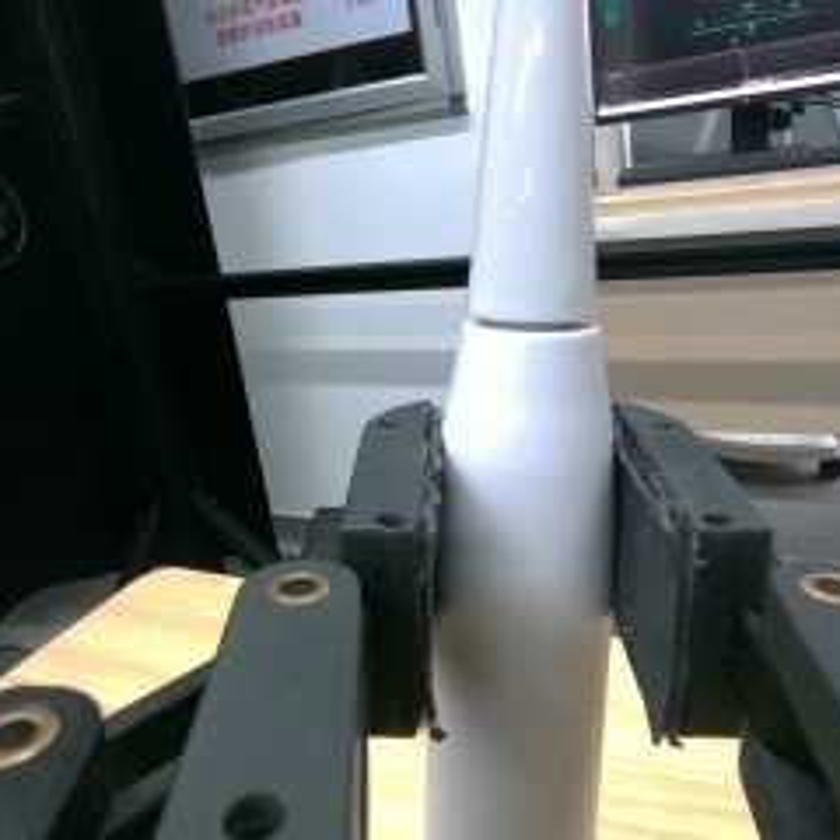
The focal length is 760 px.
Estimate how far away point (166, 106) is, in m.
1.370
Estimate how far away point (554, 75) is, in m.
0.088
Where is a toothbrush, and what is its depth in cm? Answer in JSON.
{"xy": [526, 526], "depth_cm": 9.4}
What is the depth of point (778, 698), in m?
0.069
